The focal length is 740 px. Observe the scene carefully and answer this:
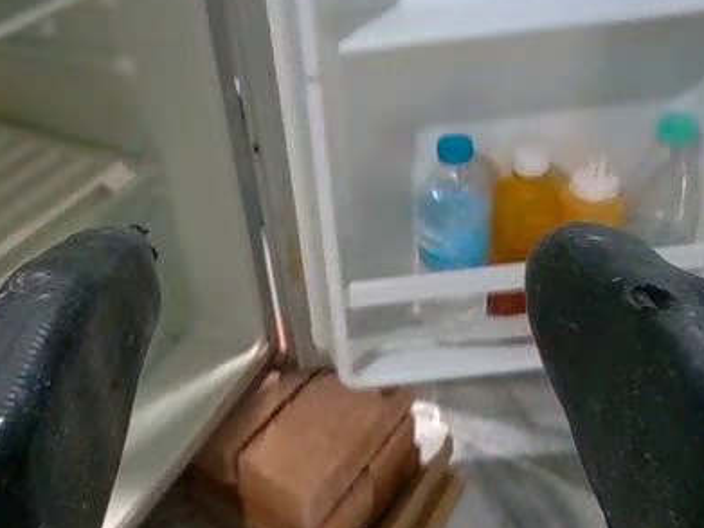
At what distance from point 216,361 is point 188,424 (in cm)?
8.0

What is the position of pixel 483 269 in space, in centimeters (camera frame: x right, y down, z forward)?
(11.1, 0.4, 64.1)

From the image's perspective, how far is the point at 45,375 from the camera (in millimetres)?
63

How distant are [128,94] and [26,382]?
0.635 meters

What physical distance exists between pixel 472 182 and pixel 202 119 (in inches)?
9.33

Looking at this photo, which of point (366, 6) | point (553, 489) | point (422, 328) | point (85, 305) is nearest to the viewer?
point (85, 305)

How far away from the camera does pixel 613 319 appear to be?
0.267 ft

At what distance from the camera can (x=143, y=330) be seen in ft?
0.311

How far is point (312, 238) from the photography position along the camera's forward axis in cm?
60.3

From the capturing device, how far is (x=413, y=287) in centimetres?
63.6

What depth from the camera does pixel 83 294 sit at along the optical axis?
0.073 m

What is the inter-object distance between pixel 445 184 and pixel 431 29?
0.483 feet

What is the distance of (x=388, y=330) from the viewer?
681mm

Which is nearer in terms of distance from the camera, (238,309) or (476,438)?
(238,309)

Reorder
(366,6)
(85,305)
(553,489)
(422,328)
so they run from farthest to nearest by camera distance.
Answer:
(553,489), (422,328), (366,6), (85,305)

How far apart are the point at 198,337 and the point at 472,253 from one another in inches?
12.81

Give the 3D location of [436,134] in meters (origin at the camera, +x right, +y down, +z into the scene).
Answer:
(0.070, -0.109, 0.620)

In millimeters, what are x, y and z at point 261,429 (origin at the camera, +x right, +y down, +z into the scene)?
(-96, 173, 783)

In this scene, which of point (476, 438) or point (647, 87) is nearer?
point (647, 87)

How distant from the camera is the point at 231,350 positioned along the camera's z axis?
2.592ft

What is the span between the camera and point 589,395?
88 mm

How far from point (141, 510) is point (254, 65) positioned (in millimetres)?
407
